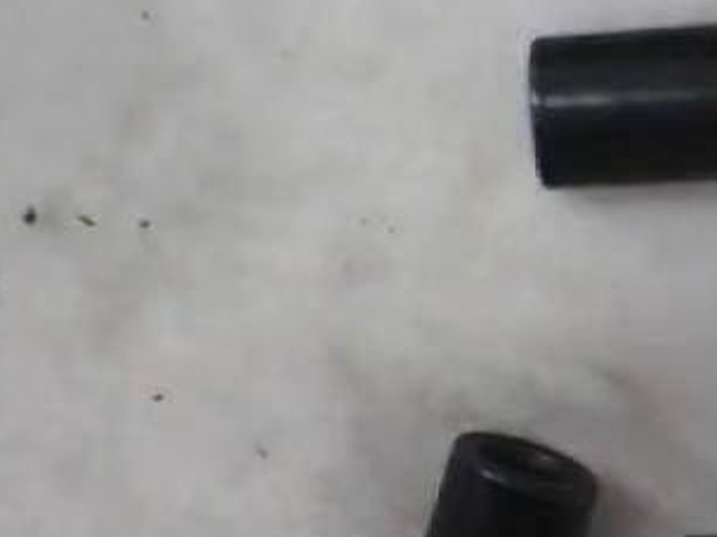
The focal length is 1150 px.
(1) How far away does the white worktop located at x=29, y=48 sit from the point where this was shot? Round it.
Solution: approx. 6 in
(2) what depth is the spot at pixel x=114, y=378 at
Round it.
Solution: approx. 6 in
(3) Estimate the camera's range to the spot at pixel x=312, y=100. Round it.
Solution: approx. 5 in
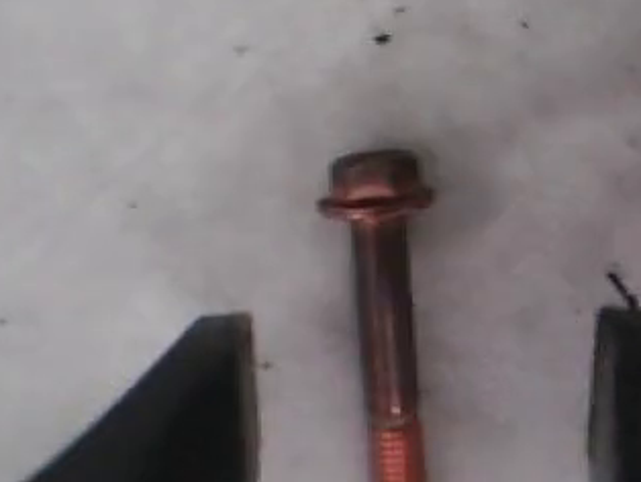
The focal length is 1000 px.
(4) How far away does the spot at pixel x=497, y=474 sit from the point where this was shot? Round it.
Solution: approx. 8 in
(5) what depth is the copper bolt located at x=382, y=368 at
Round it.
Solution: approx. 7 in
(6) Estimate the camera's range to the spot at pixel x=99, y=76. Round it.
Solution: approx. 7 in
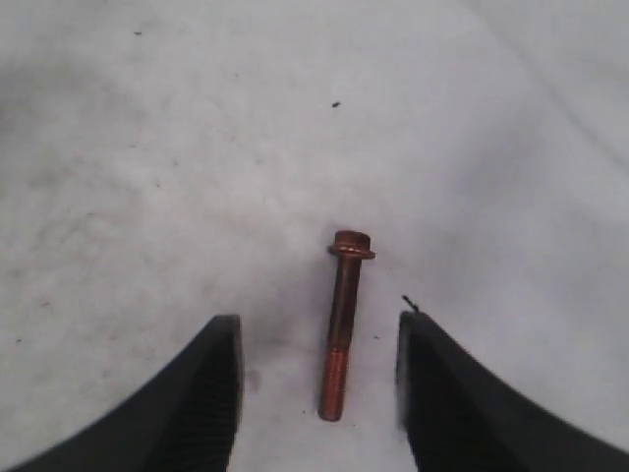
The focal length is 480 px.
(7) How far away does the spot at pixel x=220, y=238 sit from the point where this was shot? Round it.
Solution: approx. 8 in
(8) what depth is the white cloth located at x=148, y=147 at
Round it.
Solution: approx. 8 in
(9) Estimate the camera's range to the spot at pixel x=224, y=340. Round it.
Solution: approx. 4 in
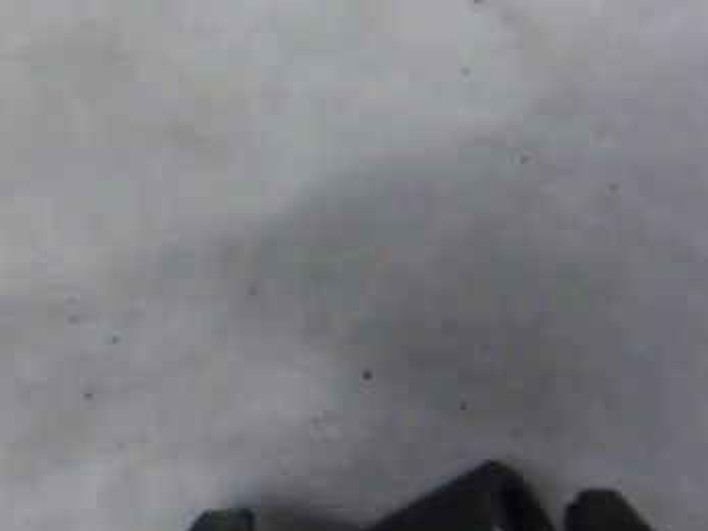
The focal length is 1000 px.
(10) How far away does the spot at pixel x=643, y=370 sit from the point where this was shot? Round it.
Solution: approx. 4 in
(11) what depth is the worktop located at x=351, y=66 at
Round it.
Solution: approx. 4 in
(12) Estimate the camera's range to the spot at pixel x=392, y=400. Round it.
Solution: approx. 4 in
